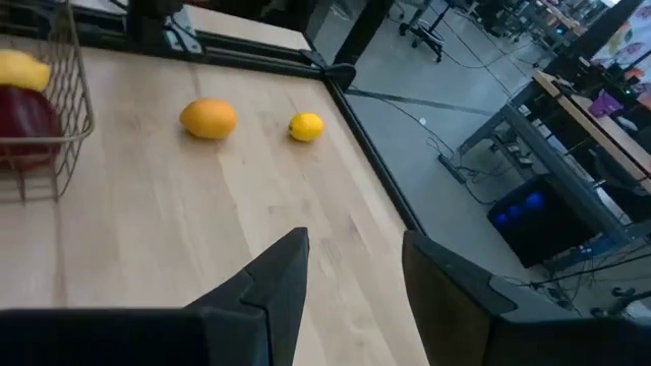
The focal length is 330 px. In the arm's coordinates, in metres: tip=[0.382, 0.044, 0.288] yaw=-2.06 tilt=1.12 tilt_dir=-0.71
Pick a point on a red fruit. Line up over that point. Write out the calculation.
Red fruit: pixel (27, 113)
Where the gripper would land: below the image
Offset right in the image ≈ -0.242 m
Offset up in the image ≈ 0.209 m
Image right, in the arm's axes = (cos(yaw), sin(yaw)) = (cos(-2.06), sin(-2.06)) = (-0.470, -0.883)
Image up, in the arm's axes = (-sin(yaw), cos(yaw)) = (0.883, -0.470)
Move = offset right × image right + offset up × image up = -0.242 × (-0.470, -0.883) + 0.209 × (0.883, -0.470) = (0.298, 0.115) m
Goal = tip + move = (0.382, 0.044) + (0.298, 0.115) = (0.680, 0.159) m
Length of the move = √(0.298² + 0.115²) = 0.319 m
Lined up to begin with (within 0.02 m)? 0.319 ≥ 0.02, so no
